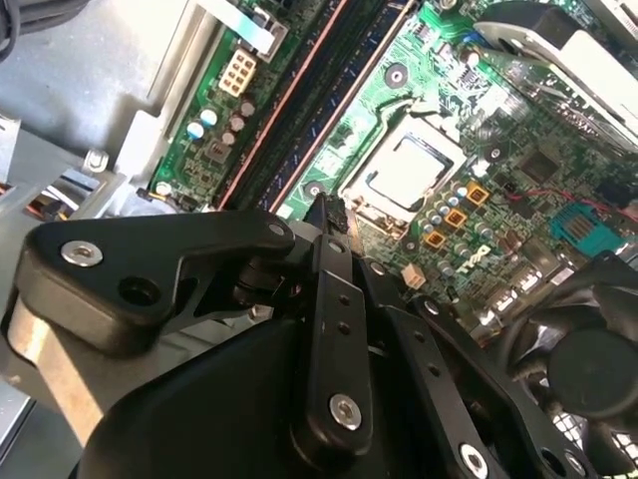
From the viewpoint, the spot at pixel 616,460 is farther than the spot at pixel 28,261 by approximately 0.101 metres.
